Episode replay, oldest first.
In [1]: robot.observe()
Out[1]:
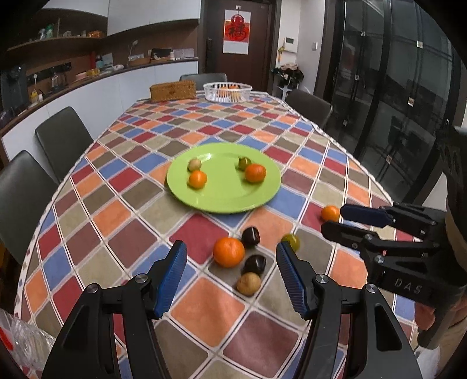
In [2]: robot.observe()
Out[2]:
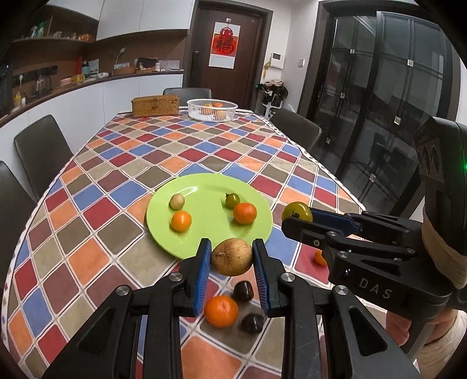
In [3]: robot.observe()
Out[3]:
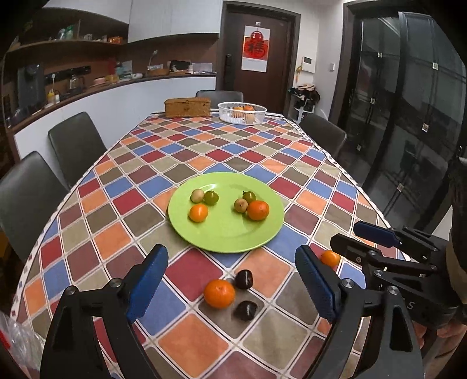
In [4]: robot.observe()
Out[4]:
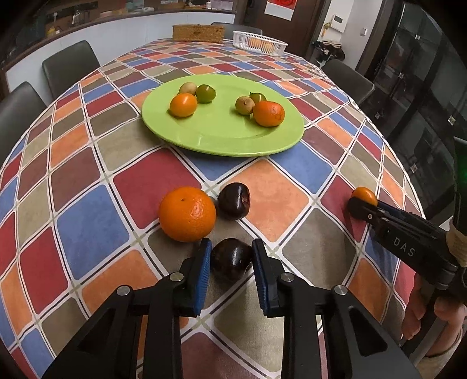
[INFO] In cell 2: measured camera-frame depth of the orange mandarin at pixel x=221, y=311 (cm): 16.8
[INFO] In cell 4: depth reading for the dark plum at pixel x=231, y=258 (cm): 10.7
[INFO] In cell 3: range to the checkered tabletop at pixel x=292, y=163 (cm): 54.2
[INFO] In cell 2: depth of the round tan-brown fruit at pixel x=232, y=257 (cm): 10.6
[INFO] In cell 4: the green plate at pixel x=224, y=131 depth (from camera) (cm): 20.0
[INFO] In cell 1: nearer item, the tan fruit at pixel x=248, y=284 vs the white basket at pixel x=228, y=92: tan fruit
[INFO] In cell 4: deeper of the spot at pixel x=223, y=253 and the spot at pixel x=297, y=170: spot at pixel x=297, y=170
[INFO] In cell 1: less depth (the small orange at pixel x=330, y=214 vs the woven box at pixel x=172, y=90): small orange
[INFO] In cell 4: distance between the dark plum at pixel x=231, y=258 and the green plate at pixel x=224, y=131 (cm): 14.9
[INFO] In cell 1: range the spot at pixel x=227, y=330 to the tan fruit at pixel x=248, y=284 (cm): 6.1
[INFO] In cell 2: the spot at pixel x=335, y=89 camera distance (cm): 130.9
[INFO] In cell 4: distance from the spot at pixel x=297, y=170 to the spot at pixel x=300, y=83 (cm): 37.2
